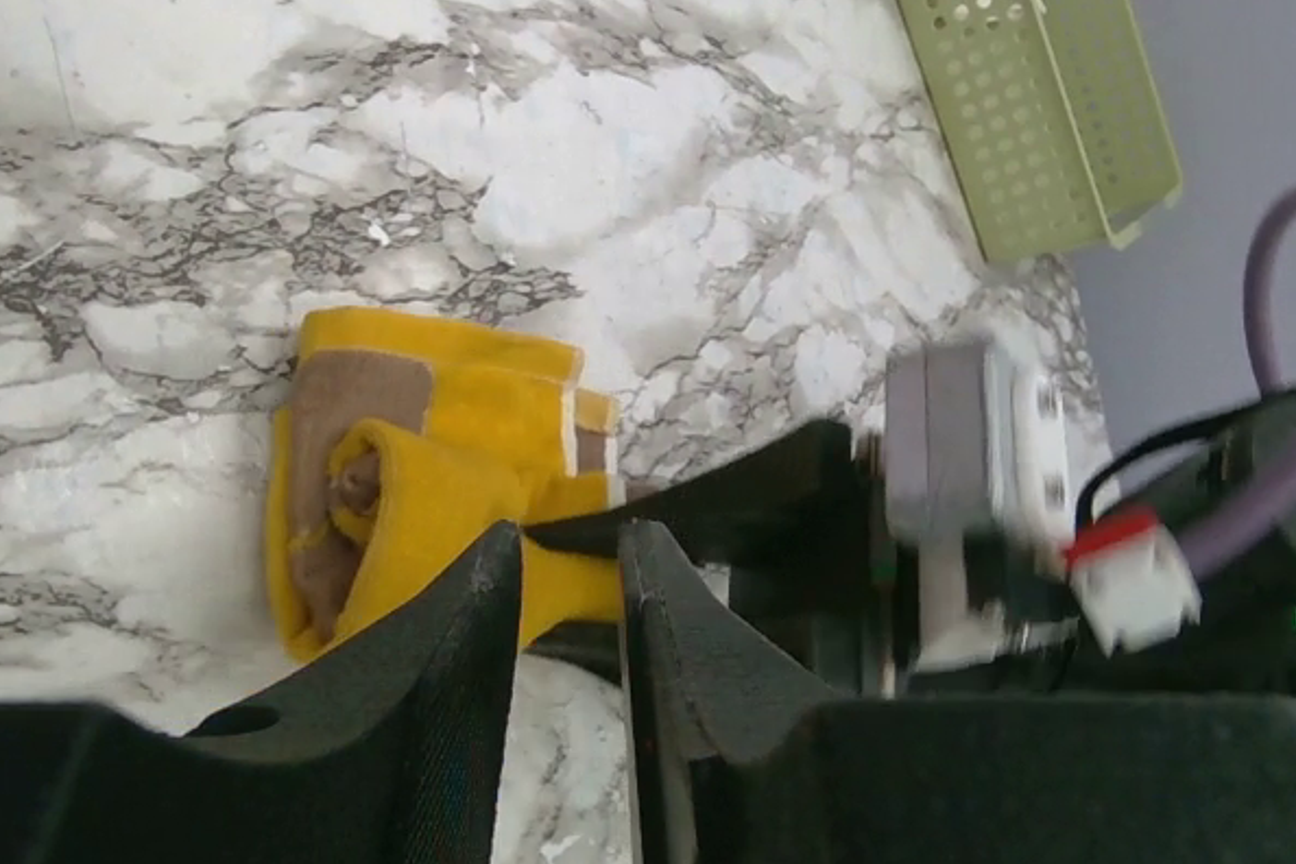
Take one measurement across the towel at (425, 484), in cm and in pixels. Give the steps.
True size ≈ 10.8 cm
Edge pixels: (271, 484), (616, 484)
Size in the image = 616 − 271 = 345 px
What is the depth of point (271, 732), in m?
0.069
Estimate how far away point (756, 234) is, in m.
0.474
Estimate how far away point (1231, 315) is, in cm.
73.0
